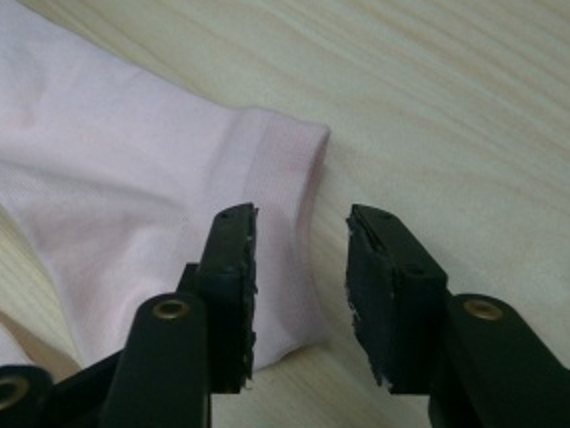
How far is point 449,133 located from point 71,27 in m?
0.14

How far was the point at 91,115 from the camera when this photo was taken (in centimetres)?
13.9

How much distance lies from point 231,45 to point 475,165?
0.09 meters

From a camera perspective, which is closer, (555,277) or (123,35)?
(555,277)

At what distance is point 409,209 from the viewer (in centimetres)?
13.7

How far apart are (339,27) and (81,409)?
14.4 centimetres

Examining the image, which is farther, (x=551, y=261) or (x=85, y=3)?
(x=85, y=3)

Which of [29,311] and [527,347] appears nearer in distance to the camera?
[527,347]

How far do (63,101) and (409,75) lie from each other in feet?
0.39

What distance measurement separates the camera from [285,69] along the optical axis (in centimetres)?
15.4

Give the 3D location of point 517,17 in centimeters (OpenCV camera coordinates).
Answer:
(8.1, -6.9, 15.4)

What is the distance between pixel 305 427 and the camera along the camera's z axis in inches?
4.77

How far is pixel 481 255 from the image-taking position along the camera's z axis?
132 millimetres

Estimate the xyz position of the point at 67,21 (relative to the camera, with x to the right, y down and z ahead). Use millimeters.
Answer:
(-85, -75, 165)

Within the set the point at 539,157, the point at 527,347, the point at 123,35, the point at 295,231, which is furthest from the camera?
the point at 123,35

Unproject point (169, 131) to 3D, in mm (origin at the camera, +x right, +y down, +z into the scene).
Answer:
(-39, -28, 143)

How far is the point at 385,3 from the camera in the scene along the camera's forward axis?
15.9 centimetres

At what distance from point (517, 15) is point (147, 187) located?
13.9 centimetres

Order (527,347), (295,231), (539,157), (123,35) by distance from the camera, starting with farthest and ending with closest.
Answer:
(123,35)
(539,157)
(295,231)
(527,347)

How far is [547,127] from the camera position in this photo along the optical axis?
14.2cm

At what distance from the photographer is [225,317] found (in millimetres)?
73

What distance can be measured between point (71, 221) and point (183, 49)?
7.7cm

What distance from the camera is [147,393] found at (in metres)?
0.05
